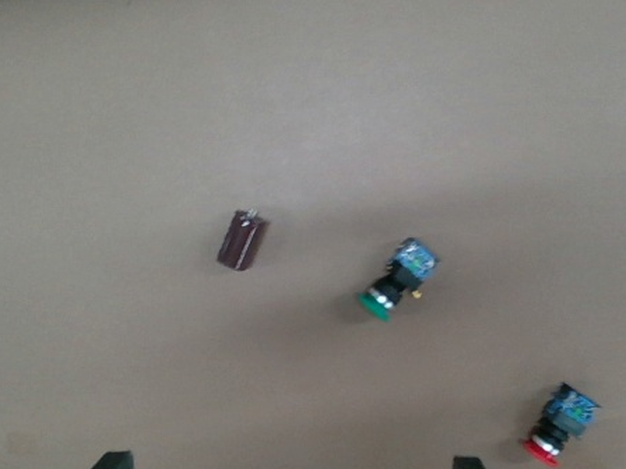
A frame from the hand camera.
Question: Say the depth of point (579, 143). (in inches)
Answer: 19.9 inches, roughly.

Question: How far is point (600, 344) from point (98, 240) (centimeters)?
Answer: It comes to 50.6 centimeters.

